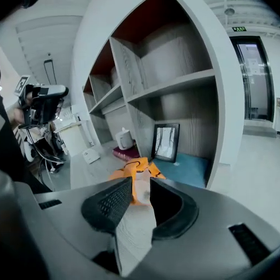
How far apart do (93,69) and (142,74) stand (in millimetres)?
321

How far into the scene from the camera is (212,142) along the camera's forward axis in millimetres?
232

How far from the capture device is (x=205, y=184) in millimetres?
177

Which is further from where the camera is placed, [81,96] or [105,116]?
[81,96]

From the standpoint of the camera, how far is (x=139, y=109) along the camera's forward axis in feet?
0.984

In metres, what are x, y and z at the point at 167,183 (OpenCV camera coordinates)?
(0.030, 0.049, 0.085)

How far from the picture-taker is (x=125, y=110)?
497 mm

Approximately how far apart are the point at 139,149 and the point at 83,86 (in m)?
0.799

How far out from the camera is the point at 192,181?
20.4cm

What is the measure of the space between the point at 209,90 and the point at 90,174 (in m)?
0.593

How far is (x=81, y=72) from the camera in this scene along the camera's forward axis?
33.70 inches

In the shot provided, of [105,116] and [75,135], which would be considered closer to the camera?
[105,116]

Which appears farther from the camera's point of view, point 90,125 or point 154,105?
point 90,125

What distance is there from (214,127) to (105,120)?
841 millimetres

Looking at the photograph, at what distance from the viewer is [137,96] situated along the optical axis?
222 mm

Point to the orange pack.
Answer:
(134, 169)

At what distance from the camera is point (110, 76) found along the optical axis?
0.458 m

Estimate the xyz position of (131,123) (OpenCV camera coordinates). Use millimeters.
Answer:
(-31, -58, 294)
